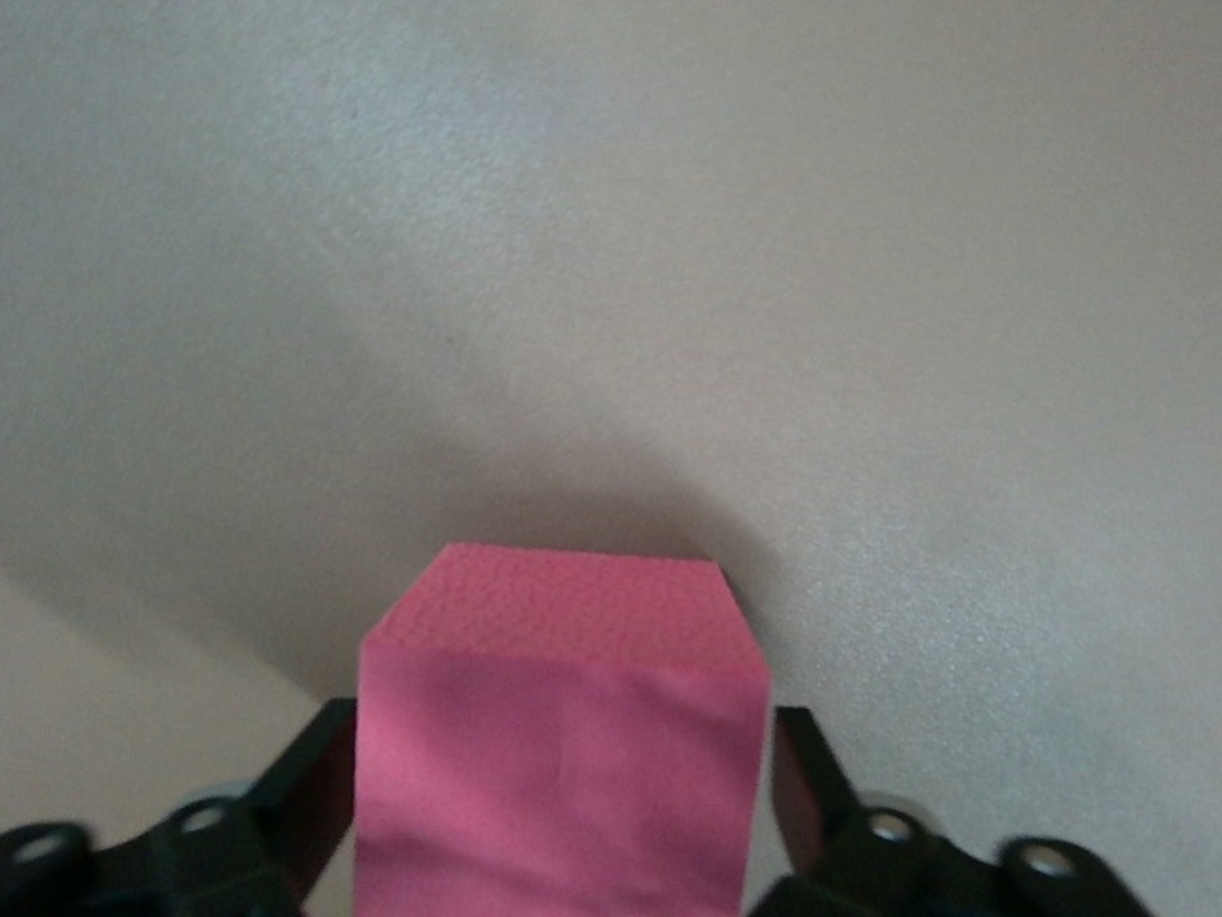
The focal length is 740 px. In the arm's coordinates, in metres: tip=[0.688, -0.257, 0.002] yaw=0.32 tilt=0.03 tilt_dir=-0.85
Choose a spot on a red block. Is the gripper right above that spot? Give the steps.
Red block: pixel (554, 755)
Where the gripper would land: (571, 735)
Gap right in the image: about 0.002 m
Gap up in the image: about 0.027 m, after correcting for the viewing angle (in raw pixels, the point is below the landing spot)
Image right, in the arm's axes = (cos(yaw), sin(yaw)) = (cos(0.32), sin(0.32)) = (0.949, 0.315)
Image up, in the arm's axes = (-sin(yaw), cos(yaw)) = (-0.315, 0.949)
Move = gap right * image right + gap up * image up = 0.002 * (0.949, 0.315) + 0.027 * (-0.315, 0.949) = (-0.007, 0.026) m
Target = tip + move = (0.688, -0.257) + (-0.007, 0.026) = (0.681, -0.231) m
Length of the move = sqrt((-0.007)^2 + 0.026^2) = 0.027 m
Lined up (within 0.02 m)? 0.027 >= 0.02, so no
